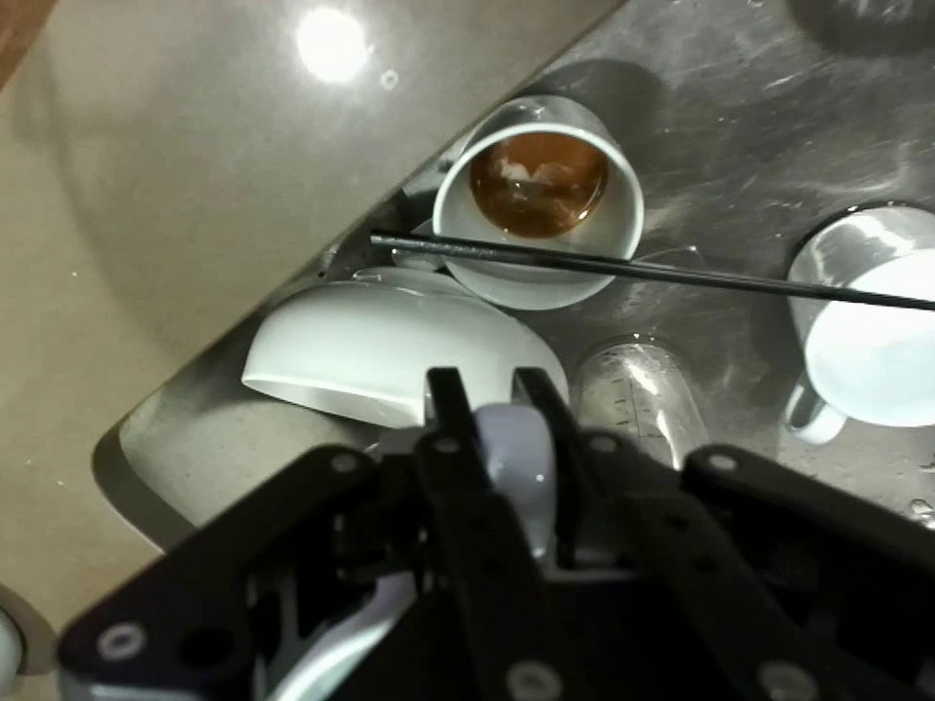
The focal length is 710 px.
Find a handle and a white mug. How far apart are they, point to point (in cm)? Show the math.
Handle: pixel (813, 422), depth ~ 34.4 cm
White mug: pixel (891, 376), depth ~ 31.0 cm
Offset in the image plane ~ 2.6 cm
Depth offset = 34.4 - 31.0 = 3.4 cm
Distance = sqrt(offset in the image plane**2 + depth offset**2) = sqrt(2.6**2 + 3.4**2) = 4.3 cm
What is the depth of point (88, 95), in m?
0.20
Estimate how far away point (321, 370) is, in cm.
29.6
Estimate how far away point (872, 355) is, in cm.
30.8
